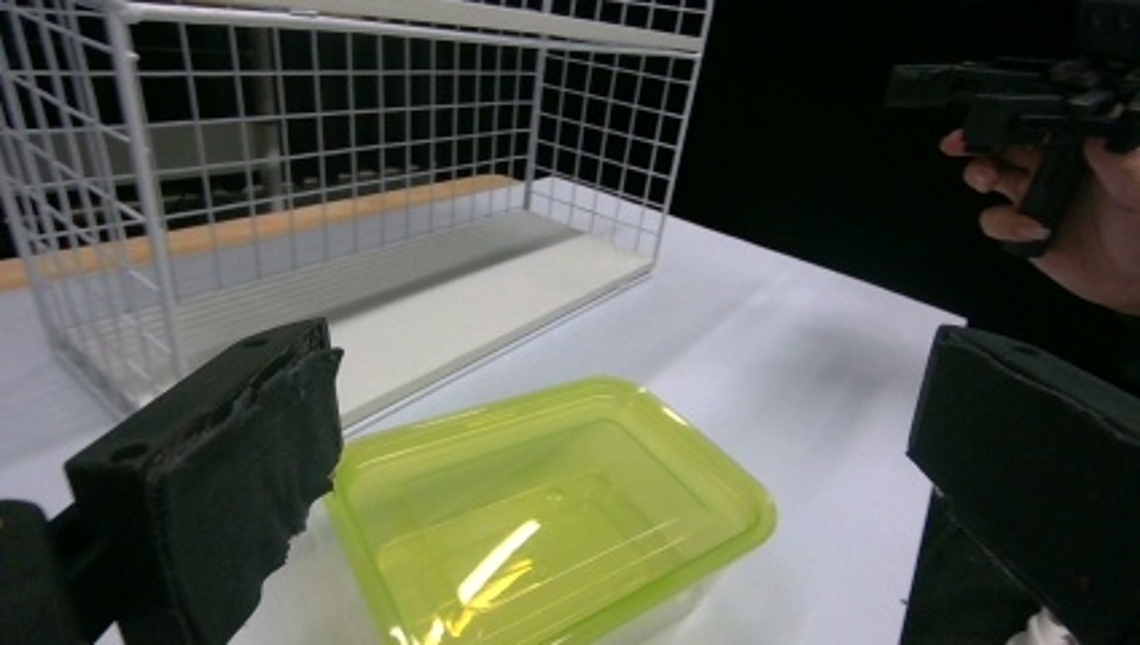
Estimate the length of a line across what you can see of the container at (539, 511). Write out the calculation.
Real size ≈ 16.5 cm
Opposite edges: (352, 571), (740, 470)
Size in the image = √((740 − 352)² + (571 − 470)²) = 401 px
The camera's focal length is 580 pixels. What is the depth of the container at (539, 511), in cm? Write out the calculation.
Distance = focal length × real size / size in the image = 580 × 16.5 / 401 = 23.9 cm
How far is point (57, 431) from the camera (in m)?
0.261
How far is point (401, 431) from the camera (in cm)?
27.5
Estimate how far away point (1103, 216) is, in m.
0.319
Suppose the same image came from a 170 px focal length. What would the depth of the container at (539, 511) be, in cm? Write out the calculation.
Distance = focal length × real size / size in the image = 170 × 16.5 / 401 = 7.0 cm
